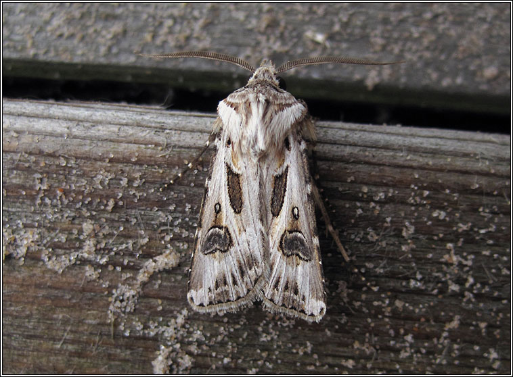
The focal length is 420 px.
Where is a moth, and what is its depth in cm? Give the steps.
Pixel: (259, 201)
Edges: (263, 307), (265, 61)
Apparent size = √((265 − 263)² + (307 − 61)²) = 246 px
Actual size ≈ 2.0 cm
Distance = focal length × actual size ÷ apparent size = 420 × 2.0 ÷ 246 = 3.4 cm
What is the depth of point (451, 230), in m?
0.034
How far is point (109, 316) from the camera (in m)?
0.033
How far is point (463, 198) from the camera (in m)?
0.034
